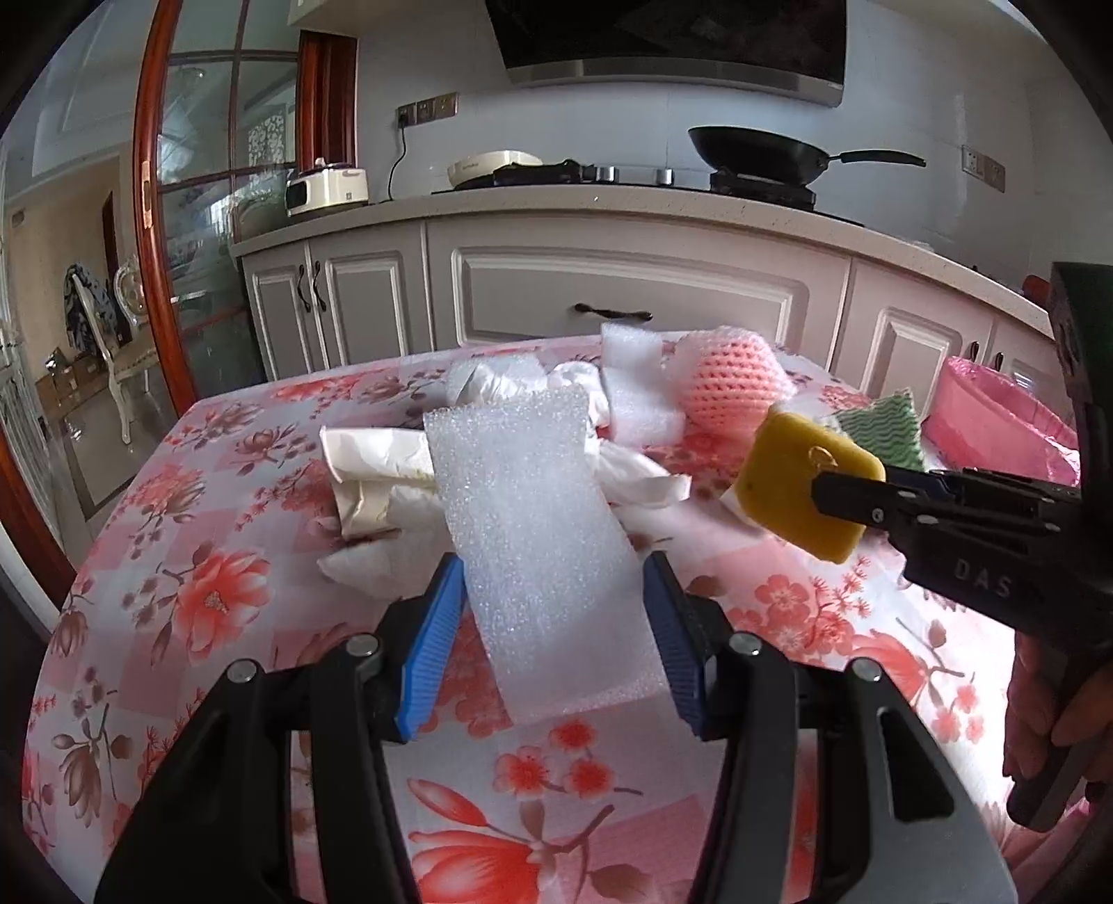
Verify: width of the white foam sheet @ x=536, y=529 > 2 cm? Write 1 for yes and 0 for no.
1
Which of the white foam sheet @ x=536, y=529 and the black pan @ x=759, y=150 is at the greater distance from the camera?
the black pan
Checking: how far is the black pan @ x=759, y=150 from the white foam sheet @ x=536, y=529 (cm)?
82.1 cm
